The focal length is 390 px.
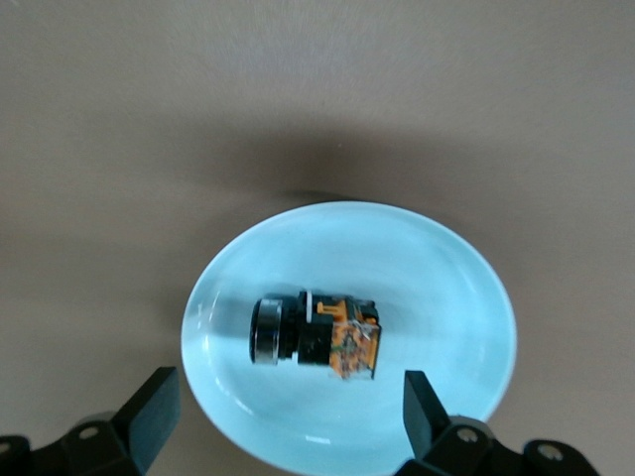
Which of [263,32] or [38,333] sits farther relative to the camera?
[38,333]

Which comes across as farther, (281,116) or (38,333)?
(38,333)

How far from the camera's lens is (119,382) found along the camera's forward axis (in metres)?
0.24

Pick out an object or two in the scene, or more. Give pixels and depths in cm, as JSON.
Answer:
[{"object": "small black-and-orange switch", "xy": [316, 335], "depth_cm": 19.6}]

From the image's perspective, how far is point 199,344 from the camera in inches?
8.65

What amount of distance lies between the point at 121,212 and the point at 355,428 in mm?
195

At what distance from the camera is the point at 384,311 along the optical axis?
22.0 centimetres

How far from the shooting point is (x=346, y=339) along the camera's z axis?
7.75 inches

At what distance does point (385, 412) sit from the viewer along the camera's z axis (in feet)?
0.80

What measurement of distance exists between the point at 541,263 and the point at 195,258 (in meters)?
0.19

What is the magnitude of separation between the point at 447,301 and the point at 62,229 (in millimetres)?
218

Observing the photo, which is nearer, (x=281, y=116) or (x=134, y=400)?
(x=134, y=400)

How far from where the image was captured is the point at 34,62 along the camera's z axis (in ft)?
0.59

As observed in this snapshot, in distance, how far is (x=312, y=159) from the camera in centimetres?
19.5

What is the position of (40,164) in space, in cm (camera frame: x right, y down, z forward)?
(-14.5, -3.9, 19.7)

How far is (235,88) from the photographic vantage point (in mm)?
183

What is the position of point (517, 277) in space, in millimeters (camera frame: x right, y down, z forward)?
(111, 21, 214)

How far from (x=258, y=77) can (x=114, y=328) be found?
170 mm
